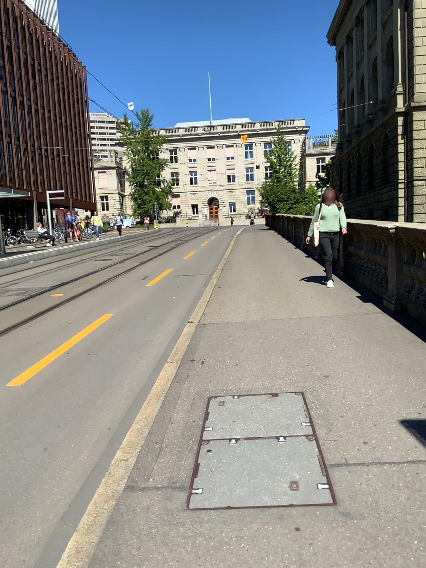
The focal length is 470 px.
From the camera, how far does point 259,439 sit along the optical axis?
2.89 metres

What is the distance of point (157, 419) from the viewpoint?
340cm

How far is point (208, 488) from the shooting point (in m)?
2.42

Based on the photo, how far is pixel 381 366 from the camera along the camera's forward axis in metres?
4.04

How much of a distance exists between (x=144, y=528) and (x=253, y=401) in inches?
57.5

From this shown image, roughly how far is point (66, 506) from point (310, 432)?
1462mm

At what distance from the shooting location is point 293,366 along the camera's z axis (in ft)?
13.7

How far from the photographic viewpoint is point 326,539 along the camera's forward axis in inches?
78.1

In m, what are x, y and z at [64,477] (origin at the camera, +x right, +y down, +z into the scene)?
(-0.89, 1.16, 2.82)

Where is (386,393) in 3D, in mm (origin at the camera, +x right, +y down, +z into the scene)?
(1254, 804, 3439)

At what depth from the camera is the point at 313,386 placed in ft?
12.0

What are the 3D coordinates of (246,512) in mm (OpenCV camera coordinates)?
(151, 1074, 2203)

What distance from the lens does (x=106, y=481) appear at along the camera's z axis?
259 centimetres

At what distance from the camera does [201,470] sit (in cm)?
260

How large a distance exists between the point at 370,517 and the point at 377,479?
0.99ft
